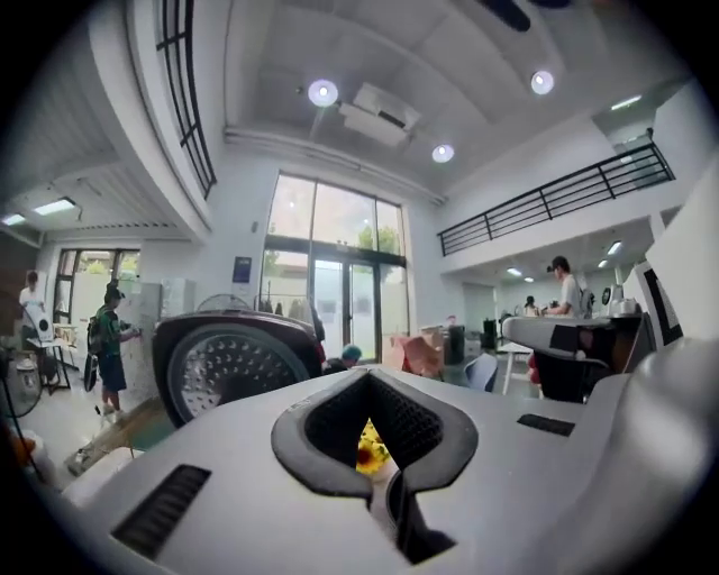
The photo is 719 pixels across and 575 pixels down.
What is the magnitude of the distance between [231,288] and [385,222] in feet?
13.500

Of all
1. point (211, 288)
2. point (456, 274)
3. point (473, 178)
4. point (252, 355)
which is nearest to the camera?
point (252, 355)

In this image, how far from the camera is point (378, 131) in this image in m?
3.072

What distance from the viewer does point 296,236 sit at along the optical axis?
3399 mm

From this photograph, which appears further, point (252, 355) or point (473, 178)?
point (473, 178)

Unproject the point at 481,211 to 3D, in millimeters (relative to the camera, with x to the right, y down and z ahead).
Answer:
(3214, -2102, 3970)

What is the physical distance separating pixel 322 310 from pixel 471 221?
15.380 feet

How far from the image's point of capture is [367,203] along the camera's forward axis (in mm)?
4532

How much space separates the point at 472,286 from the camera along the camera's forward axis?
5.939 m

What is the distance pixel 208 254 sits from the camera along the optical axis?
2.313 m

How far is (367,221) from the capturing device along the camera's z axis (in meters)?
4.425

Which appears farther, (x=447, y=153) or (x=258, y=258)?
(x=447, y=153)

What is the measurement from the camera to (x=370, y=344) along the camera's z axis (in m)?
3.904

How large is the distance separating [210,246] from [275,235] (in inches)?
49.77

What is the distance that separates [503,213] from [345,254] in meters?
4.122

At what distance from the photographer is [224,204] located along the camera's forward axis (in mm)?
2515

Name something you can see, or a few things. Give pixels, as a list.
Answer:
- railed balcony (549, 202)

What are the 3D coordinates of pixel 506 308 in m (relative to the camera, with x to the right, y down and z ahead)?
(5.528, 0.837, 5.564)
